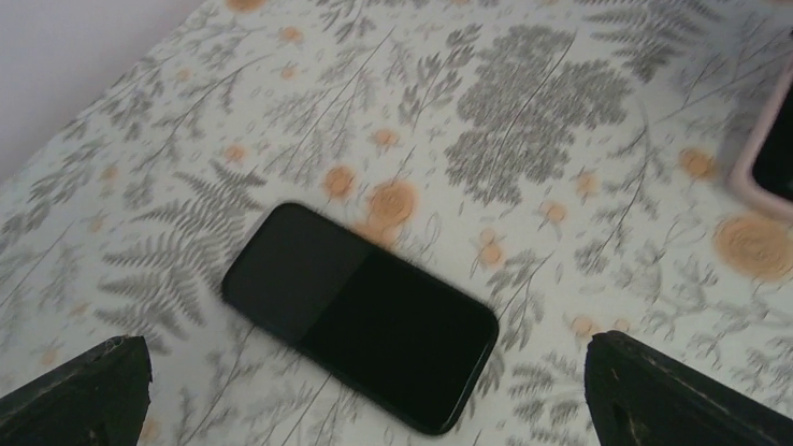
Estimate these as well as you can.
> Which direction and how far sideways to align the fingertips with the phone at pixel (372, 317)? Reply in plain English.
The off-center distance of the phone at pixel (372, 317) from the gripper centerline is 0.2 inches to the right.
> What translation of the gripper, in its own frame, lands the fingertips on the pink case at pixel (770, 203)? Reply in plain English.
The TCP reaches the pink case at pixel (770, 203) after a tool-frame translation of 9.1 inches to the right, 1.8 inches down and 6.5 inches forward.
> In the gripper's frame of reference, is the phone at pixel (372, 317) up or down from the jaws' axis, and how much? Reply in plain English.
The TCP, moving up or down in the gripper's frame to center on the phone at pixel (372, 317), needs to go 3.9 inches down.
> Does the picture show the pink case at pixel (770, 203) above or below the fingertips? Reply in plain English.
The pink case at pixel (770, 203) appears above the fingertips in the picture.
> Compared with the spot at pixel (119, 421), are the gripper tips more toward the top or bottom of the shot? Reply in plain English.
The gripper tips are nearer the top of the shot than the spot at pixel (119, 421).
